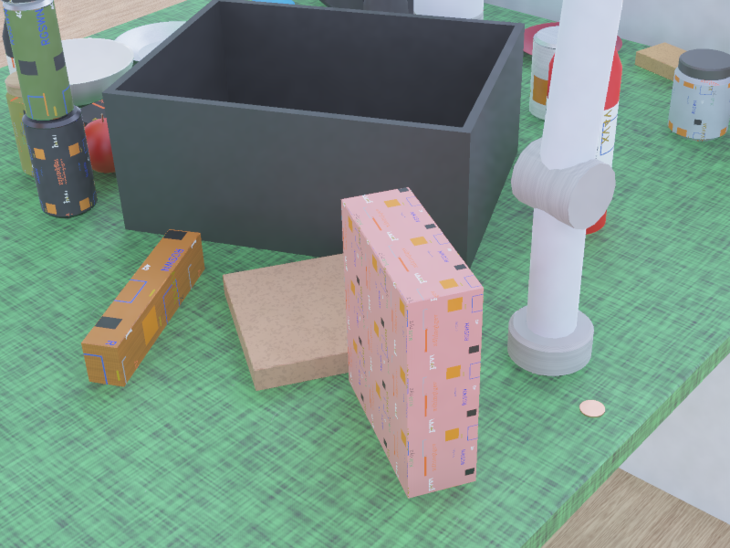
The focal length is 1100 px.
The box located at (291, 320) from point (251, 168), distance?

8 inches

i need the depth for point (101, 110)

58 inches

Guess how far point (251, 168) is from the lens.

46 inches

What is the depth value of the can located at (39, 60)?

47 inches

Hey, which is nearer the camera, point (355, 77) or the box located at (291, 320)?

the box located at (291, 320)

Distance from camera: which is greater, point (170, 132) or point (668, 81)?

point (668, 81)

